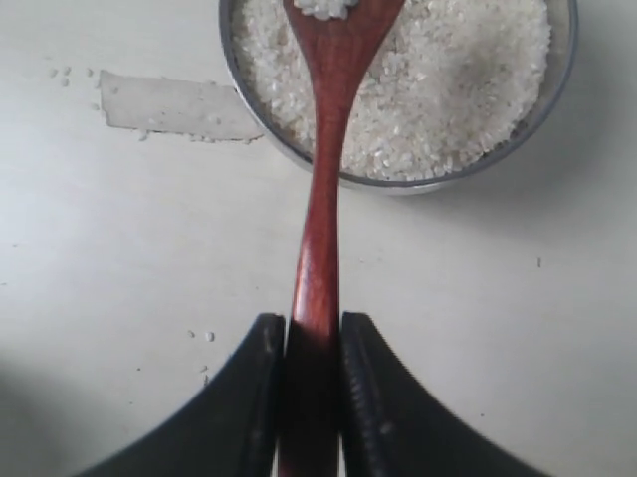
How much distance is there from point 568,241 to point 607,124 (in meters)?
0.06

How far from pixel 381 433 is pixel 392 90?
154 mm

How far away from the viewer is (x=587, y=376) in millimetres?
233

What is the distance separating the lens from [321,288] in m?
0.10

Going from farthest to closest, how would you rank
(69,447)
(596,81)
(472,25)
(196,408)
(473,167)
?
(596,81)
(69,447)
(472,25)
(473,167)
(196,408)

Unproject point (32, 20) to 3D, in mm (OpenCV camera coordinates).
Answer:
(-150, -105, 261)

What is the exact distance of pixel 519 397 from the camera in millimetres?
232

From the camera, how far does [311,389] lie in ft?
0.32

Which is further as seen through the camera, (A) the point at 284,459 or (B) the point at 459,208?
(B) the point at 459,208

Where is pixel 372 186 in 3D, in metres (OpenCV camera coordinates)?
(0.021, -0.012, 0.180)

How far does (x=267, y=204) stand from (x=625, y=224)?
0.18 meters

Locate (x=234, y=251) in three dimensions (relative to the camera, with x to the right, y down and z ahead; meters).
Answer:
(-0.041, 0.017, 0.243)

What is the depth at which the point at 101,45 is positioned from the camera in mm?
259

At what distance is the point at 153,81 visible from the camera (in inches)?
10.07

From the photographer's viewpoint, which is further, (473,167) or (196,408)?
(473,167)

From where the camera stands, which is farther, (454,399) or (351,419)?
(454,399)

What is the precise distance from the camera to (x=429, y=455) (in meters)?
0.06

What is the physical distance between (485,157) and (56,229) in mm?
205

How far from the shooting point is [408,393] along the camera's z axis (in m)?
0.08

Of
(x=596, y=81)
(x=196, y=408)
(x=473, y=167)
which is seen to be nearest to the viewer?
(x=196, y=408)

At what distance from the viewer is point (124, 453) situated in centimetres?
6.3

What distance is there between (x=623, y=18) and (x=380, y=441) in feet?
0.91

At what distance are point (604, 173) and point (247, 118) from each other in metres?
0.18
